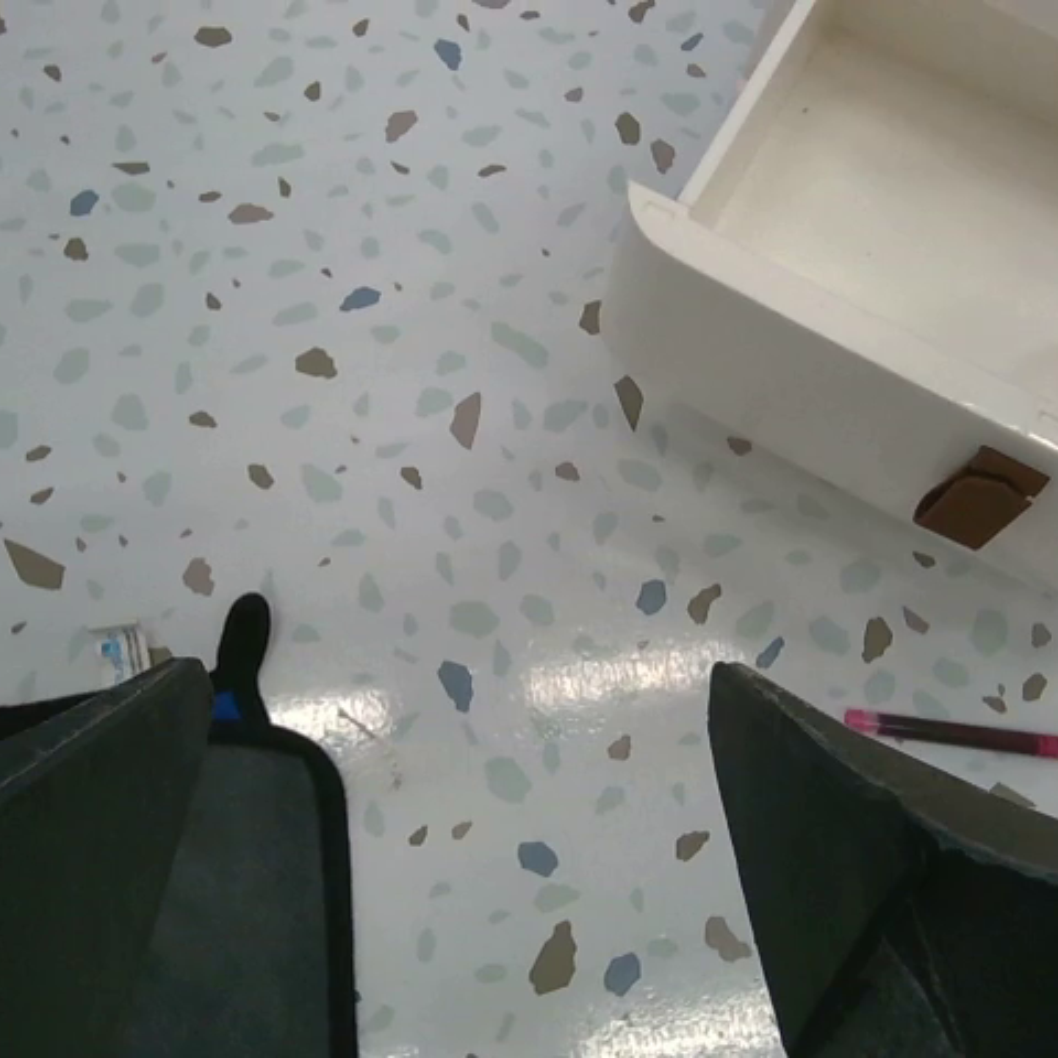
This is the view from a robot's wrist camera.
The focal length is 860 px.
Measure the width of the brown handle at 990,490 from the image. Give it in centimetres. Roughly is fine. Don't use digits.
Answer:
two centimetres
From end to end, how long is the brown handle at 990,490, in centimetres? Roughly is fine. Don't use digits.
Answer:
three centimetres
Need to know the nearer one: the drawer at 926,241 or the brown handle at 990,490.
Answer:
the brown handle
